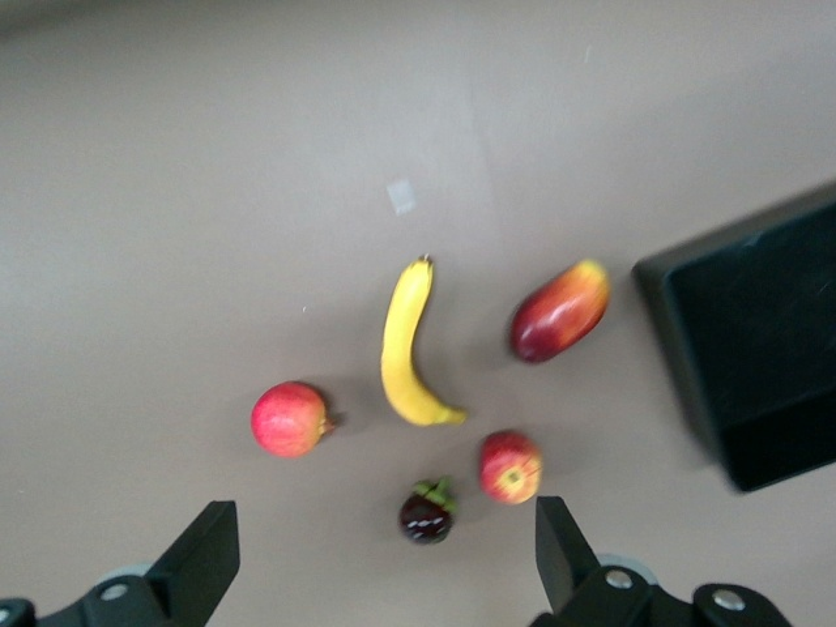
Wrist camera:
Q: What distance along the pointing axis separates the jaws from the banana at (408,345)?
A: Around 37.4 cm
